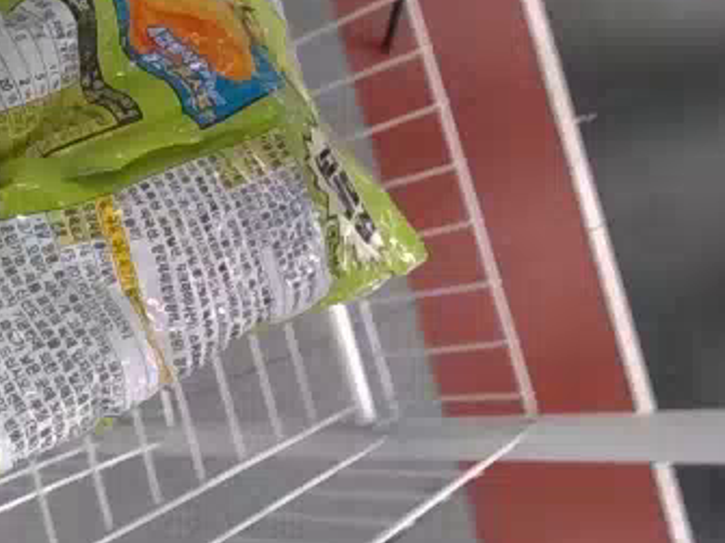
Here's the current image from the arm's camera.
point <637, 9> distance from lens: 3.06 m
point <524, 72> distance from lens: 2.45 m
point <526, 492> distance from lens: 2.20 m
